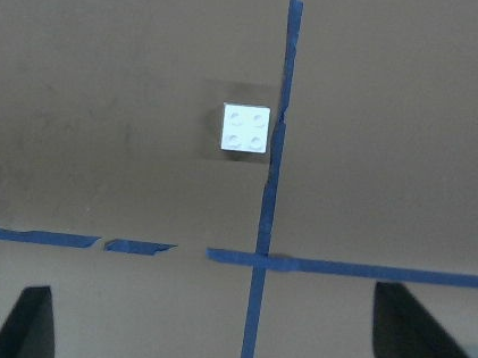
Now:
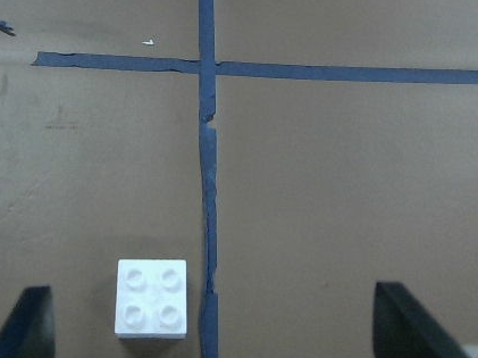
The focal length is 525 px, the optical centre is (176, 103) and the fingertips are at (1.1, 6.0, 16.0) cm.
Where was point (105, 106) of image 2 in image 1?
out of view
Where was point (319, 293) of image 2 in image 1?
[354, 129]
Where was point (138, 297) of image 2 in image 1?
[236, 130]
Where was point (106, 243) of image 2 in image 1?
[215, 84]
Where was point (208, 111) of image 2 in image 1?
out of view
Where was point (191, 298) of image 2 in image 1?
[269, 129]
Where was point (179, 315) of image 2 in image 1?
[262, 143]
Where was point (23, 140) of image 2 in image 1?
[154, 0]
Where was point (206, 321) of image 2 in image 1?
[275, 138]
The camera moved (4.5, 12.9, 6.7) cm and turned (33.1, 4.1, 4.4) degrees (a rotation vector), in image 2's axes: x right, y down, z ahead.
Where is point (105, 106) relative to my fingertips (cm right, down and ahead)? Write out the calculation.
Same point in image 1: out of view, so can't triangulate
Depth by eye ≈ 30.7 cm
Right of the camera = (x - centre x) * depth / focal length = (105 - 176) * 30.7 / 525 = -4.2 cm
Down from the camera = (y - centre y) * depth / focal length = (106 - 103) * 30.7 / 525 = 0.2 cm
Offset = (right, down, depth) - fingertips = (-4.2, 0.2, 30.7) - (1.1, 6.0, 16.0) = (-5.3, -5.8, 14.7) cm
Is that point where the fingertips would close? no
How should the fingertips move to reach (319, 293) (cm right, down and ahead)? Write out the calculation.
Same point in image 1: (354, 129)
Lens distortion: small
Without the rotation = (354, 129) rotated by (-33.1, -4.1, -4.4) degrees = (361, 461)
Shift in y = 461 - 293 = 168 px
Pixels from centre = 461 - 103 = 358 px
Depth = (focal length * move down - pixels from centre * move ahead) / shift = (525 * 12.9 - 358 * 6.7) / 168 = (6772.5 - 2398.6) / 168 = 4373.9 / 168 = 26.0 cm
Right of the camera = (x - centre x) * depth / focal length = (319 - 176) * 26.0 / 525 = 7.1 cm
Down from the camera = (y - centre y) * depth / focal length = (293 - 103) * 26.0 / 525 = 9.4 cm
Offset = (right, down, depth) - fingertips = (7.1, 9.4, 26.0) - (1.1, 6.0, 16.0) = (6.0, 3.4, 10.0) cm
Is that point where the fingertips would close? no
